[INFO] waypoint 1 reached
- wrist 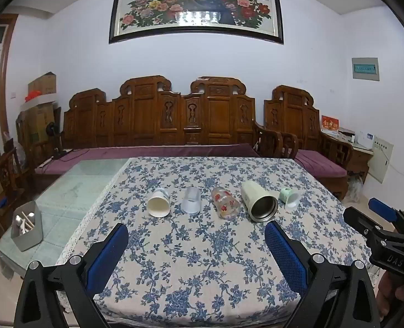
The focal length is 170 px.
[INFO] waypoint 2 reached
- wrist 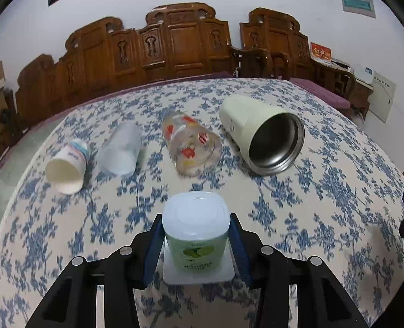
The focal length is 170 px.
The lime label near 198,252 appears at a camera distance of 0.1 m.
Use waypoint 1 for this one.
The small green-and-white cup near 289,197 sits 0.5 m from the camera.
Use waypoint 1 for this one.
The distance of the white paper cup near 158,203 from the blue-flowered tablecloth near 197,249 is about 0.2 m.
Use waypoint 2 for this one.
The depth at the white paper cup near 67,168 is 0.2 m.
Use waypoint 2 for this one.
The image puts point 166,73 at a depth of 1.1 m.
